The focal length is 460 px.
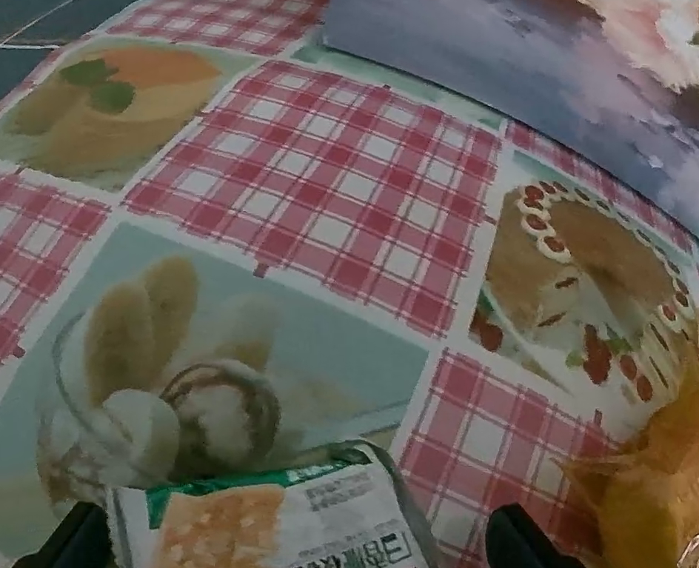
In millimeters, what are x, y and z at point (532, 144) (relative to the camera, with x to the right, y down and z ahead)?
(93, -74, 210)

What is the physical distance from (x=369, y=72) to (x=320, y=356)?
0.162m

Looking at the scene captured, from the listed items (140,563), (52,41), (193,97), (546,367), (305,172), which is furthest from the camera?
(52,41)

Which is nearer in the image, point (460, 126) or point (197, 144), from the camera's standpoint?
point (197, 144)

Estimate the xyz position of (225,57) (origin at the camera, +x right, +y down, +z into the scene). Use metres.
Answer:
(-0.060, -0.123, 0.214)

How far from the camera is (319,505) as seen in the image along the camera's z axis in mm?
85

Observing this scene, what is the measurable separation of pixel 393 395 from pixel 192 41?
0.726 feet

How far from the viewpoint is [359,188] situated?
0.555ft

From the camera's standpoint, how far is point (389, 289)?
0.146 metres

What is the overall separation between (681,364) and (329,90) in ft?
0.649

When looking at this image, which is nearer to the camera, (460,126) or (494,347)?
(494,347)

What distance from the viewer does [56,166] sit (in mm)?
159

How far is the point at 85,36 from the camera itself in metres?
0.227

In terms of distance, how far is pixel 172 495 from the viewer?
0.082 m

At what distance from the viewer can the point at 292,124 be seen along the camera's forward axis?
0.609 feet

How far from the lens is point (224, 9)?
0.252m

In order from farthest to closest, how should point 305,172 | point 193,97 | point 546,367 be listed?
point 193,97 → point 305,172 → point 546,367

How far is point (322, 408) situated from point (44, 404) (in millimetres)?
83

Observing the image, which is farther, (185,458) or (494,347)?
(494,347)

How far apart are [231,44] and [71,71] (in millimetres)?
91

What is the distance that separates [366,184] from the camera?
0.171m

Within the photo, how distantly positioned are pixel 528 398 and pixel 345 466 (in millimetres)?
72

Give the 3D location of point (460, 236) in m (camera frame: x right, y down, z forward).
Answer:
(0.041, -0.018, 0.164)
